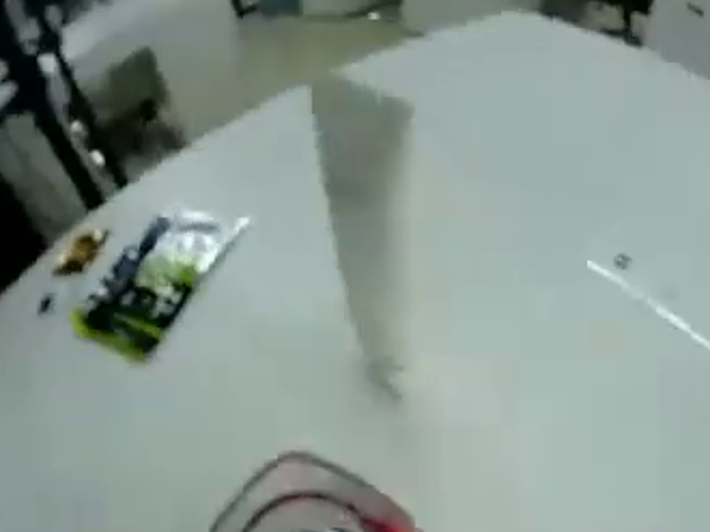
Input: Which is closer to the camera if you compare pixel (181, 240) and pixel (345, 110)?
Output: pixel (345, 110)
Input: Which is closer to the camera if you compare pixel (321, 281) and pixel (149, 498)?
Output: pixel (149, 498)
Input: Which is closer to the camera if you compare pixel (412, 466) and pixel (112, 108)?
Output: pixel (412, 466)
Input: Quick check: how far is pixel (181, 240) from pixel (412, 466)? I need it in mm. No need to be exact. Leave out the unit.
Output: 296
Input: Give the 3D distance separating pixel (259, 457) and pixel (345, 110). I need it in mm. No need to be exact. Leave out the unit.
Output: 203
